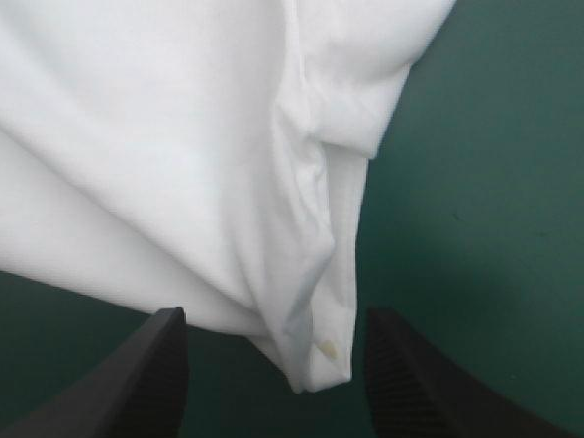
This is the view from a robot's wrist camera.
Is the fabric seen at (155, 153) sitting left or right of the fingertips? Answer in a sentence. Horizontally, the fabric seen at (155, 153) is offset from the gripper to the left.
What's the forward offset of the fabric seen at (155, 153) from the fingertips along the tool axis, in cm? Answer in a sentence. The axial distance from the jaws to the fabric seen at (155, 153) is 5.9 cm.
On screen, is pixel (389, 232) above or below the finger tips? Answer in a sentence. Pixel (389, 232) appears above the finger tips in the picture.
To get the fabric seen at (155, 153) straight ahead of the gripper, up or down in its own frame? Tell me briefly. Go up.
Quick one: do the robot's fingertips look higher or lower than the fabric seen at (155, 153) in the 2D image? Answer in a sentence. The robot's fingertips are lower in the 2D image.
